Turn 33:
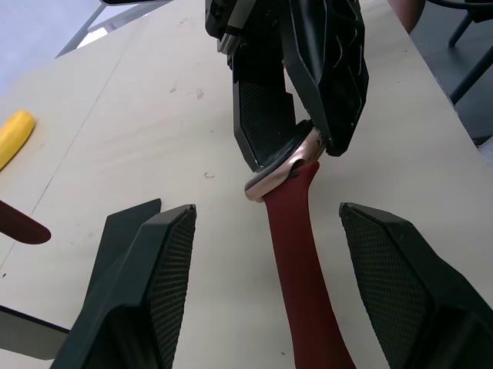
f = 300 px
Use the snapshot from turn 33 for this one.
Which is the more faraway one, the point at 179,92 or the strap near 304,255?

the point at 179,92

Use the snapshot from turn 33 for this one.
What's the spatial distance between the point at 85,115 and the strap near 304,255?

46.6 centimeters

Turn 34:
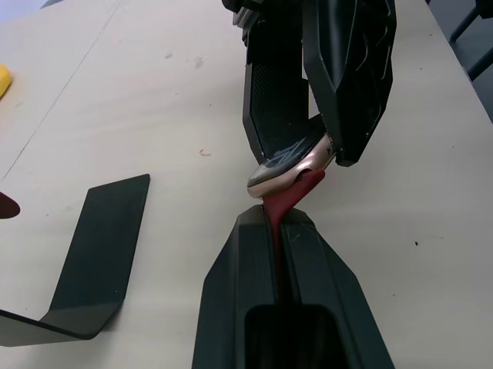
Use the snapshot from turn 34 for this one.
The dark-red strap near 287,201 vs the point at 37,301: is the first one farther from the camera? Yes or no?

no

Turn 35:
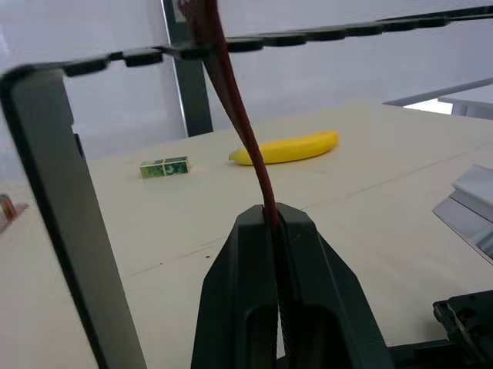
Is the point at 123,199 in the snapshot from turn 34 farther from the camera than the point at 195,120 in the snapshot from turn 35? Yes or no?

no

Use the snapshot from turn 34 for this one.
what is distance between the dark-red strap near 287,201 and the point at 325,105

2.8 centimeters

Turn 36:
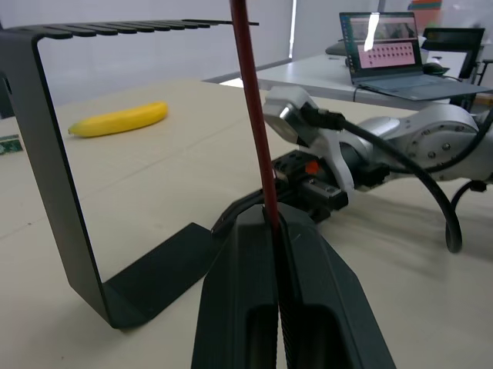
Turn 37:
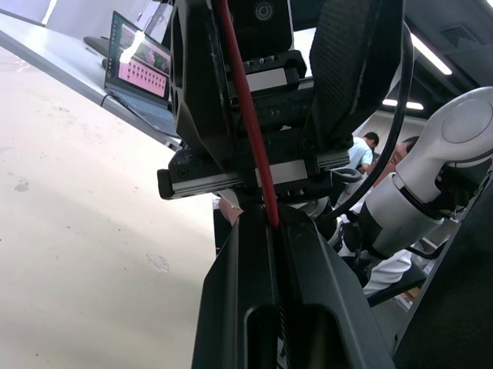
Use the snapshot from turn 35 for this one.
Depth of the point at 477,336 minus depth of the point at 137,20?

-49.8 centimeters

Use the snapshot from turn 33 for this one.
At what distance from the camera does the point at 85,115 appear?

46.1 centimeters

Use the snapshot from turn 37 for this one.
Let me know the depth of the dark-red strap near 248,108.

7.7 centimeters

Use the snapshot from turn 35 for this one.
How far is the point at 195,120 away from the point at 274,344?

75.7 centimeters

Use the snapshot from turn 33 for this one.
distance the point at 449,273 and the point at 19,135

56.7 centimeters

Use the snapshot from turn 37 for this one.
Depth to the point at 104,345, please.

20.1 centimeters

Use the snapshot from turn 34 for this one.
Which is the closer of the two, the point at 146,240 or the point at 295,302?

the point at 295,302

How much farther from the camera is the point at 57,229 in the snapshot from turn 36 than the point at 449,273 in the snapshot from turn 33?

11.8 centimeters

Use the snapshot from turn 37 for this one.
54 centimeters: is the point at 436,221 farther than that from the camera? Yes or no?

no

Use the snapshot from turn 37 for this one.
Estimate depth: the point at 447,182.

25.7 centimeters

